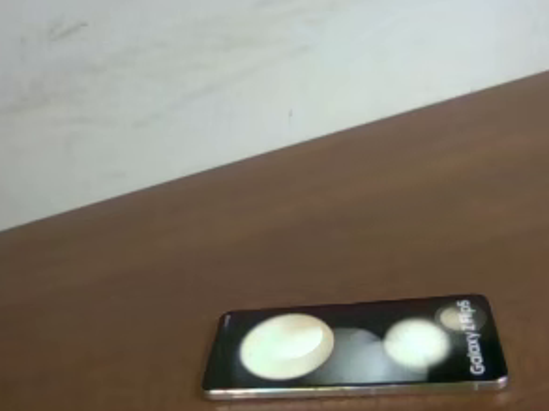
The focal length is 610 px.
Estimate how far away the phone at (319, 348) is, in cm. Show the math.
Actual span ~ 16.4 cm
Edge pixels: (211, 353), (499, 341)
Apparent span = sqrt((499 - 211)**2 + (353 - 341)**2) = 288 px
Depth = focal length * actual span / apparent span = 610 * 16.4 / 288 = 34.7 cm
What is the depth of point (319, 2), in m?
0.57
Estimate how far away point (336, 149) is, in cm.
60.2
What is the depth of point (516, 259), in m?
0.39
